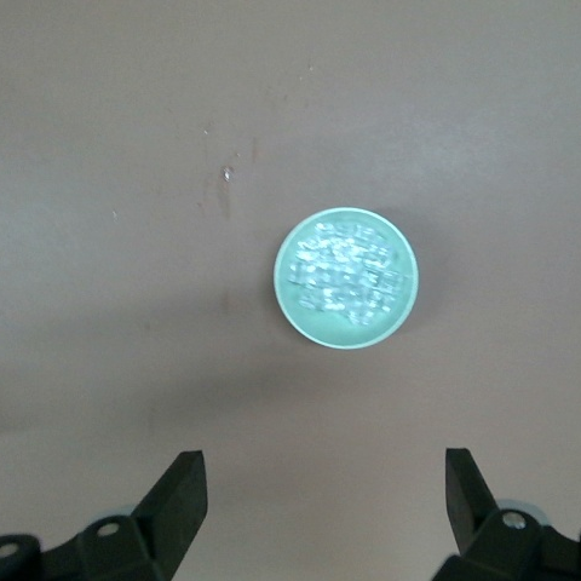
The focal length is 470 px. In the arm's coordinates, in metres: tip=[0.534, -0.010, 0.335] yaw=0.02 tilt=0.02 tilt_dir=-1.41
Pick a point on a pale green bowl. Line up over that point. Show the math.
Pale green bowl: pixel (331, 329)
Spot straight below the gripper: (341, 307)
Gap right in the image ≈ -0.010 m
Gap up in the image ≈ -0.022 m
Image right, in the arm's axes = (cos(yaw), sin(yaw)) = (cos(0.02), sin(0.02)) = (1.000, 0.020)
Image up, in the arm's axes = (-sin(yaw), cos(yaw)) = (-0.020, 1.000)
Move = gap right × image right + gap up × image up = -0.010 × (1.000, 0.020) + (-0.022) × (-0.020, 1.000) = (-0.010, -0.022) m
Goal = tip + move = (0.534, -0.010) + (-0.010, -0.022) = (0.524, -0.032) m
Length of the move = √((-0.010)² + (-0.022)²) = 0.024 m
Lined up before the move (within 0.02 m)? 0.024 ≥ 0.02, so no
